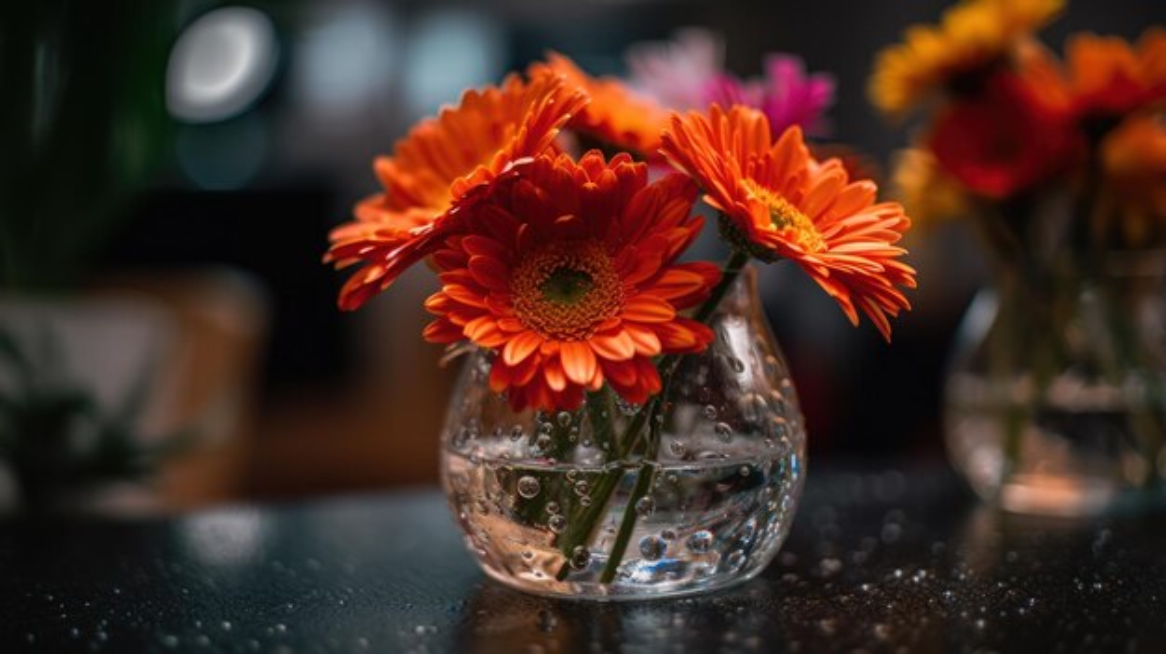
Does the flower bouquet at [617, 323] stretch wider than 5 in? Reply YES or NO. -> YES
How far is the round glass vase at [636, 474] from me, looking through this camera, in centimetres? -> 65.5 cm
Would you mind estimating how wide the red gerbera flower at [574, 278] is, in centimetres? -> 9.4 cm
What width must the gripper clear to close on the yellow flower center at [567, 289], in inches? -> 1.4 in
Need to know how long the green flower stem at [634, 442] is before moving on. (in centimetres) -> 12.4 cm
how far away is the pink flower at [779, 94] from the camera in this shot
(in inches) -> 28.9 in
